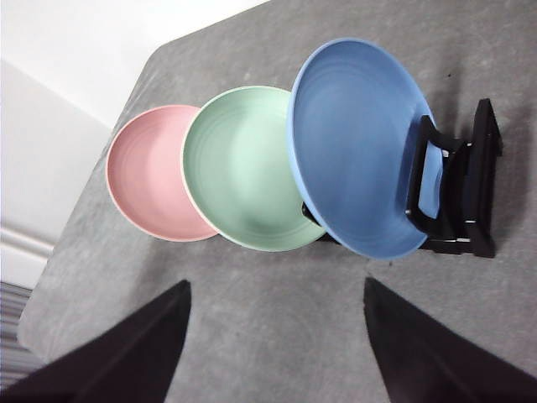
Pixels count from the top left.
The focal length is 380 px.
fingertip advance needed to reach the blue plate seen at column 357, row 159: 9.7 inches.
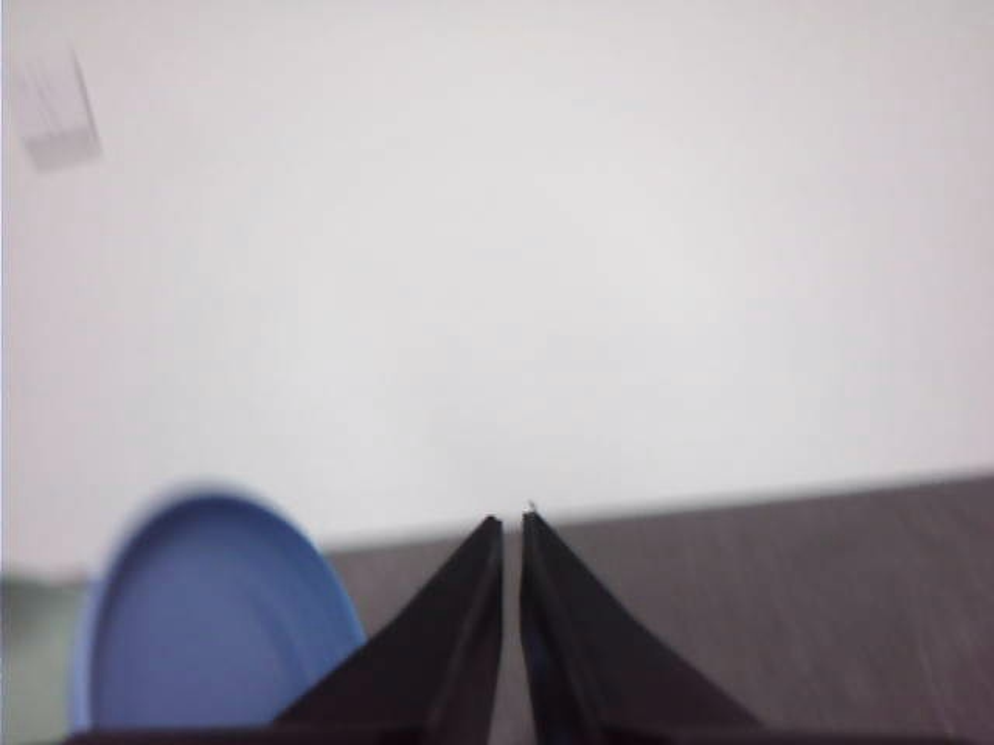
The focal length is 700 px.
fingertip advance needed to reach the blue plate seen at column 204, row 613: 6.9 inches.
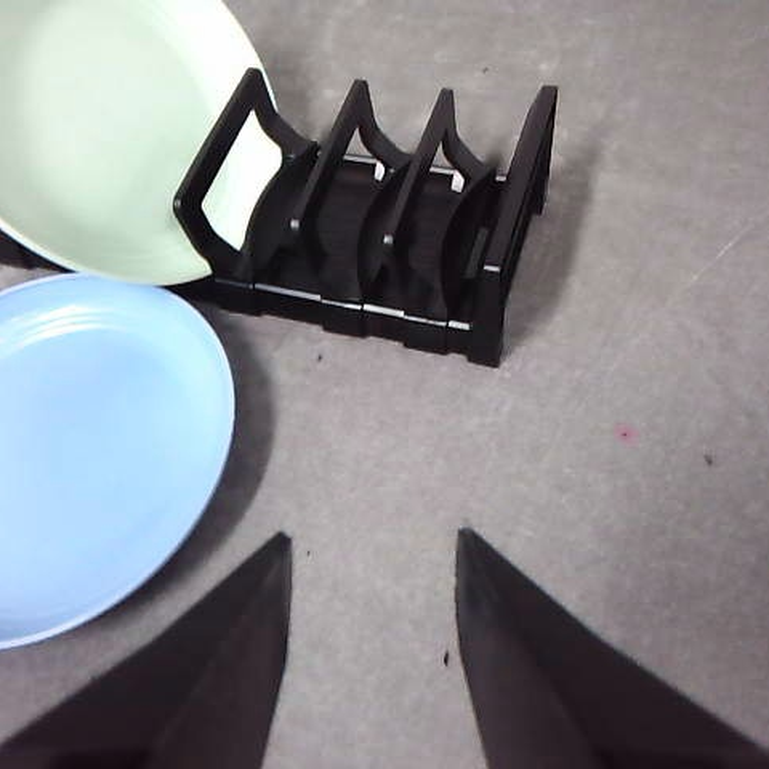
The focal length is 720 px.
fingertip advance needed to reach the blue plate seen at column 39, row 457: 8.9 inches.
